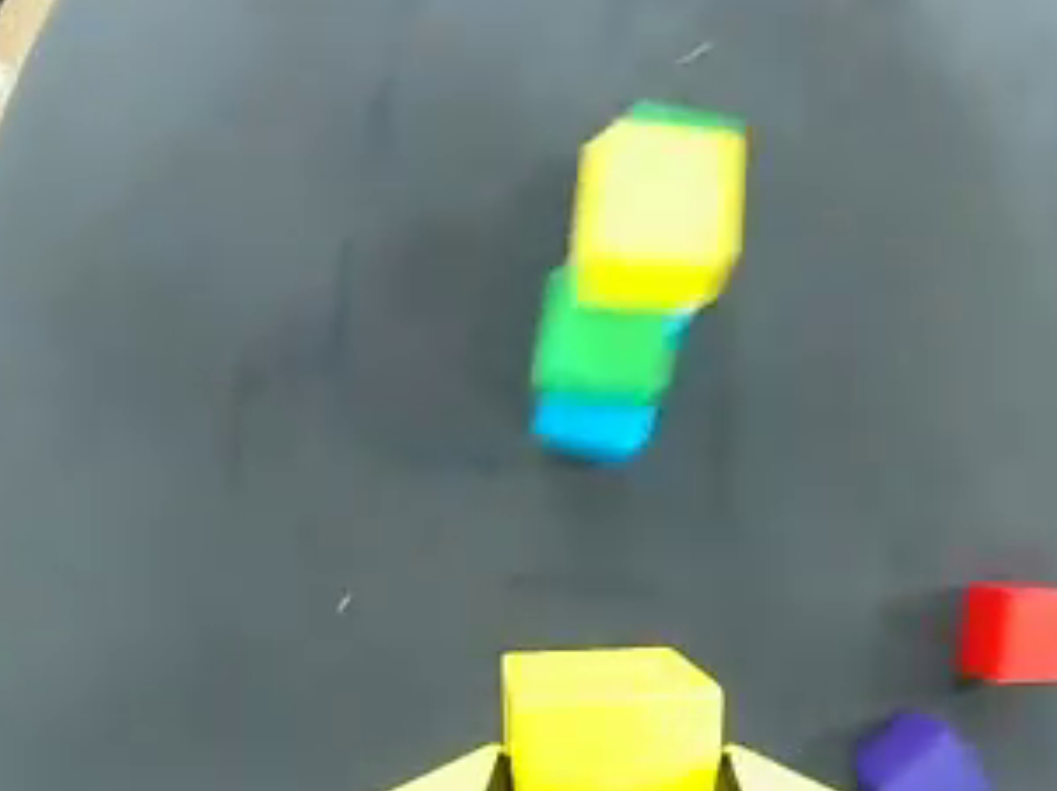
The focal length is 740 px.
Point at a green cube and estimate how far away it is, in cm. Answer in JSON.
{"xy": [596, 355], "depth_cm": 17.8}
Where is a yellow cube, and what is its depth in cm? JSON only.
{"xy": [614, 726], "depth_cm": 10.3}
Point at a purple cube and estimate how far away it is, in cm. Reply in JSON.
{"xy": [915, 768], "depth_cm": 20.1}
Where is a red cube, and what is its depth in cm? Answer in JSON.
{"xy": [1023, 628], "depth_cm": 20.5}
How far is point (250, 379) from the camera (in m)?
0.233
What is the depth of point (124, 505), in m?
0.228
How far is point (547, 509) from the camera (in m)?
0.234
